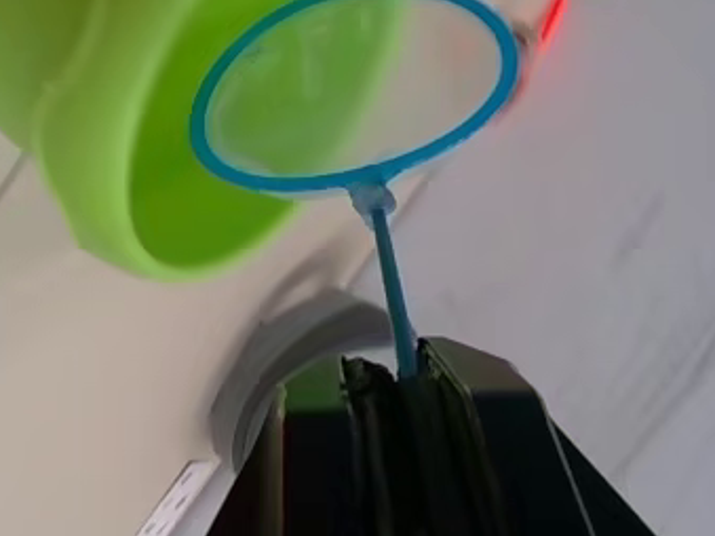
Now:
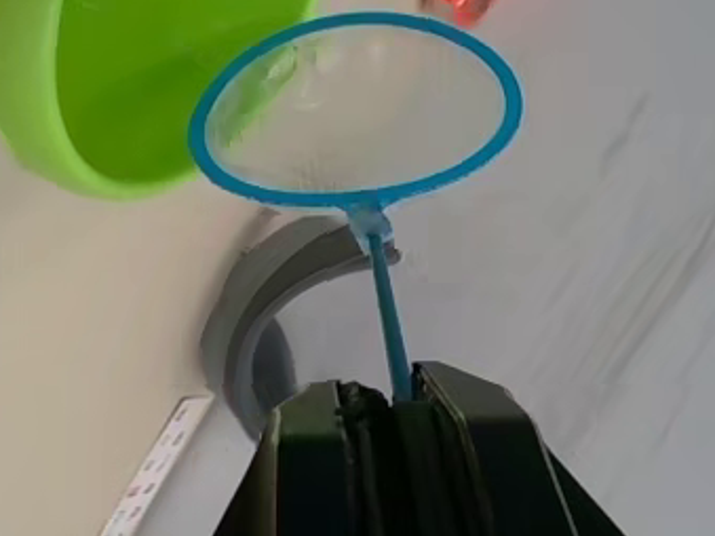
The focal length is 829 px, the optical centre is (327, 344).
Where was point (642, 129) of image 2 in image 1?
[657, 230]
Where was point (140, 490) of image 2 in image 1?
out of view
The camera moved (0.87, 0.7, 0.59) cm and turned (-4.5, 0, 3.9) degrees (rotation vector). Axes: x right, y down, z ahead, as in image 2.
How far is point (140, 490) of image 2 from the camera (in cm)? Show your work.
Same point in image 1: out of view, so can't triangulate
Estimated depth ≈ 65.9 cm
